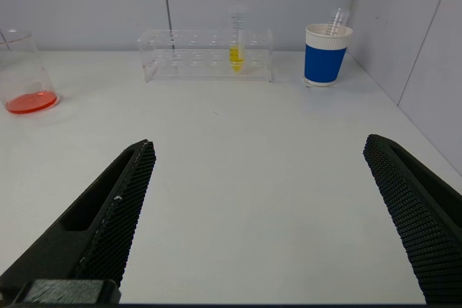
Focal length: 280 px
The estimated width of the blue-banded paper cup is 6.3 centimeters.
Measured end to end, the blue-banded paper cup is approximately 8.9 centimeters.
The camera is separated from the blue-banded paper cup by 45.0 centimeters.
